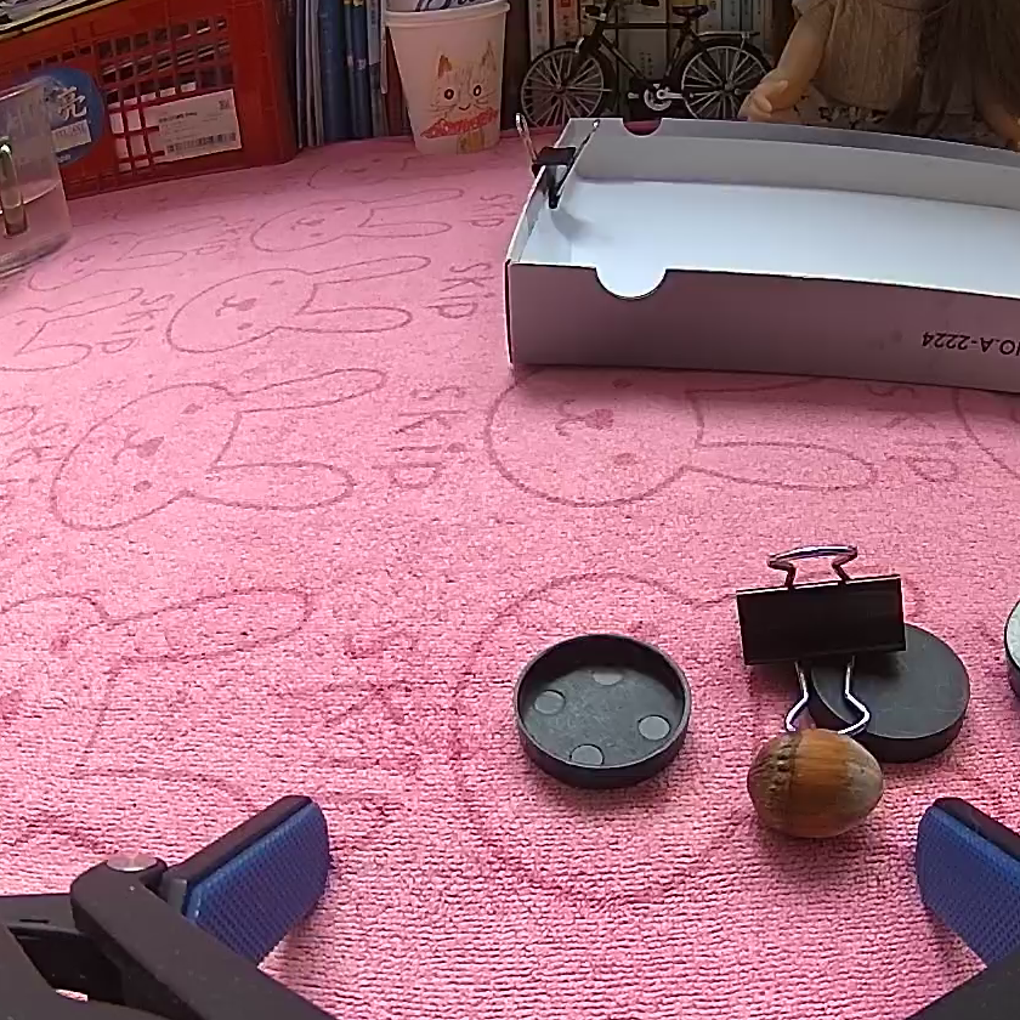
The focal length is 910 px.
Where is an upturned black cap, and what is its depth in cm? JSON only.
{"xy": [600, 709], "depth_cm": 17.3}
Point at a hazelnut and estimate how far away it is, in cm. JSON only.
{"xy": [814, 782], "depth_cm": 14.8}
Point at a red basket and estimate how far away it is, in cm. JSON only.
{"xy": [112, 88], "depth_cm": 47.9}
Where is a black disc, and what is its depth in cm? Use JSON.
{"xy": [907, 695], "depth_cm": 17.3}
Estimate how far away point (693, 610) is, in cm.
20.1
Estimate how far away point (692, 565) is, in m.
0.212
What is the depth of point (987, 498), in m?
0.233
